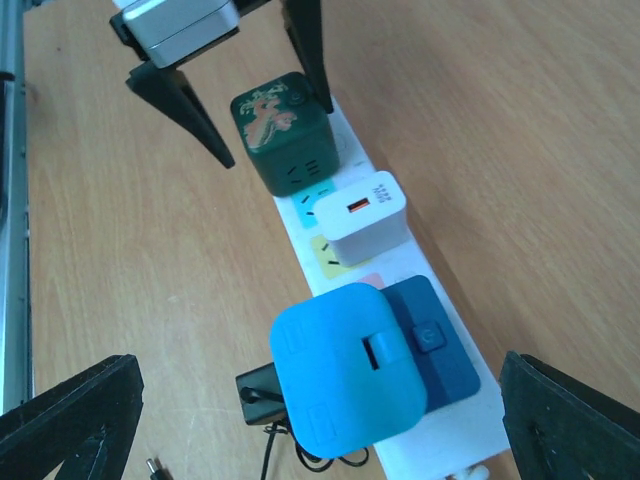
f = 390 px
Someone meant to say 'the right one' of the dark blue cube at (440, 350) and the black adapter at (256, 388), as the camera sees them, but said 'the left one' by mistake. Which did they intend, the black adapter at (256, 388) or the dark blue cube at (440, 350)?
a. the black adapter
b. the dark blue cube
b
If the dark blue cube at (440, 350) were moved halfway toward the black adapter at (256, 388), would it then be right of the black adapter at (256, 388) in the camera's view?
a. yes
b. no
a
